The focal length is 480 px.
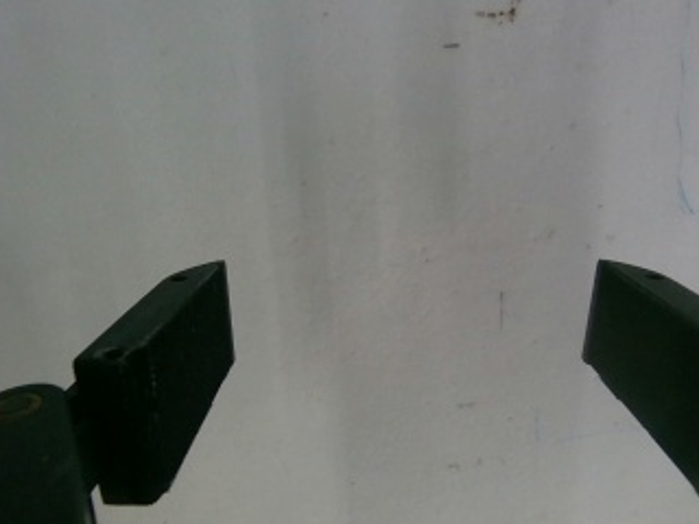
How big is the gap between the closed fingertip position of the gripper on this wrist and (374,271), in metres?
0.05

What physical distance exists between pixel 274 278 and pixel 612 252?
0.12 meters

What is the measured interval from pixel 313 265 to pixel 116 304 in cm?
6.7

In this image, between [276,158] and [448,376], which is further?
[448,376]

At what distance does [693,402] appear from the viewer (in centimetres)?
6.9

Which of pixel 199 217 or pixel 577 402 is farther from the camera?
pixel 577 402

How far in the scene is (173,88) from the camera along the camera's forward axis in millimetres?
146

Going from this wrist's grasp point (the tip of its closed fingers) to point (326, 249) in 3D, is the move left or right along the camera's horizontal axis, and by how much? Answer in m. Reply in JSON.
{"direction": "left", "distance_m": 0.020}

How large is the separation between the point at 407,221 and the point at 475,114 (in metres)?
0.04

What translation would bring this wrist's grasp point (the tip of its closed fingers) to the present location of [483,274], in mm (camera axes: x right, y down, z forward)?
(35, -4, 54)

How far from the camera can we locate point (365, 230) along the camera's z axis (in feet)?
0.52

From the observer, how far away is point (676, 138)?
0.16m

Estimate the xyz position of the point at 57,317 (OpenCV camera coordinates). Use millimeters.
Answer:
(-98, 19, 162)

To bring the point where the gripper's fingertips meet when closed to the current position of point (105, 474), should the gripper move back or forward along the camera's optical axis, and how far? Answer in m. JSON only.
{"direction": "back", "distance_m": 0.042}

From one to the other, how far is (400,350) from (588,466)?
9.5 centimetres

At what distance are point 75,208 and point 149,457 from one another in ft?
0.37

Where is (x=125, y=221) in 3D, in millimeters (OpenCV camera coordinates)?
(-72, -13, 155)

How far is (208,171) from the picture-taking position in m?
0.15

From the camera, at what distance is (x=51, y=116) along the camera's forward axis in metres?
0.15

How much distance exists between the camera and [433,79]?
149 millimetres

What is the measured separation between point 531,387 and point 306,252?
10.0 cm

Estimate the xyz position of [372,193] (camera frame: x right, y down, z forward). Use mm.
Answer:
(8, -23, 157)

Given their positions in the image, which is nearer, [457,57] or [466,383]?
[457,57]

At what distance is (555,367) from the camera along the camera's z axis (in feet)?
0.58

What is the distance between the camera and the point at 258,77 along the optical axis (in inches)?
5.76
